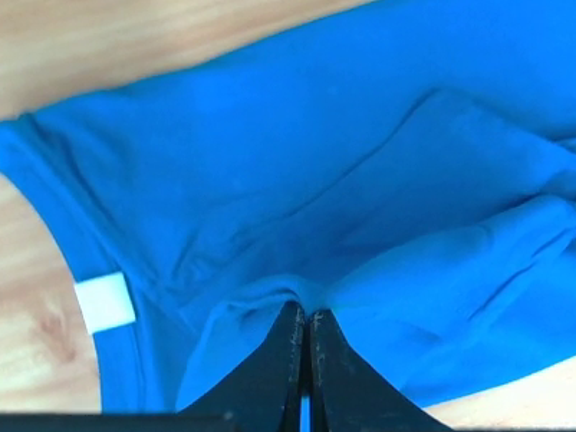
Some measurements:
**Question:** Could you estimate how far pixel x=275, y=73 is from the camera? Roughly is fine.
**Answer:** ~267 millimetres

**Question:** is pixel x=418, y=188 further away than 320 millimetres from cam
Reply YES or NO.
**Answer:** NO

**Question:** What distance is pixel x=157, y=337 from the camera at? Roughly is fine.
**Answer:** ~282 millimetres

**Question:** What's the distance from my viewpoint to pixel x=220, y=125? Roughly is fine.
**Answer:** ~271 millimetres

